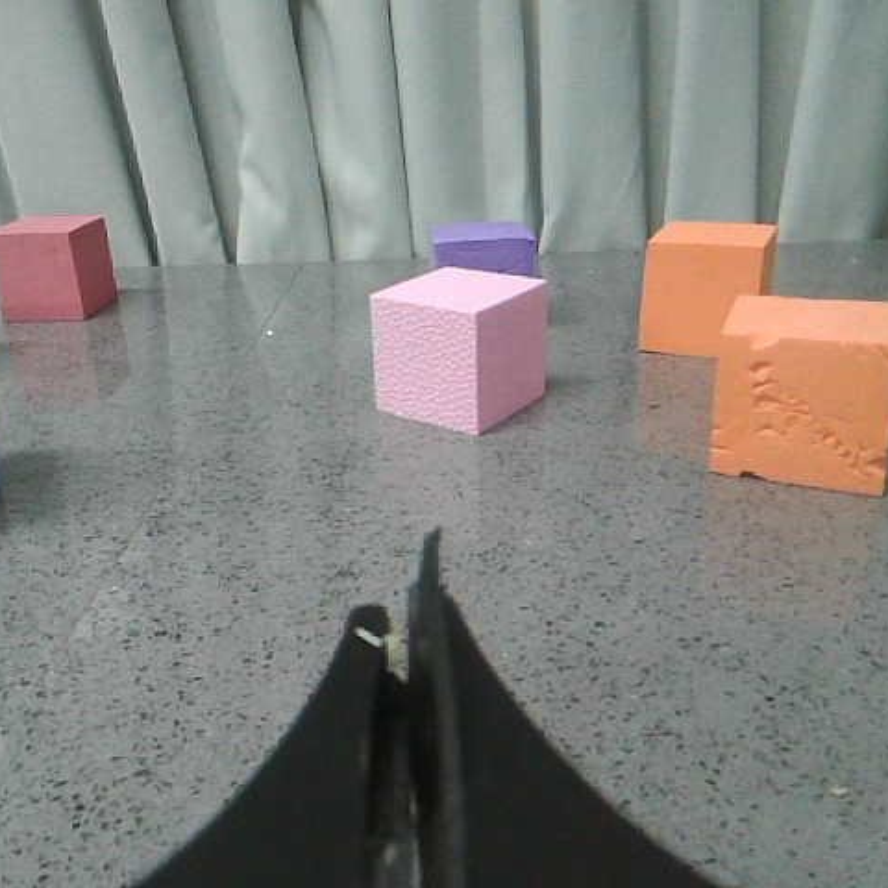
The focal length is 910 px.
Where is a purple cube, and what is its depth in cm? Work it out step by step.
Pixel: (502, 248)
Edge pixels: (433, 249), (535, 249)
Size in pixels = 535 - 433 = 102 px
True size: about 5.9 cm
Distance = focal length * true size / size in pixels = 910 * 5.9 / 102 = 52.6 cm
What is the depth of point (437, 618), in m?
0.11
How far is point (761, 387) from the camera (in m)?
0.35
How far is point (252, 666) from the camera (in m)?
0.27
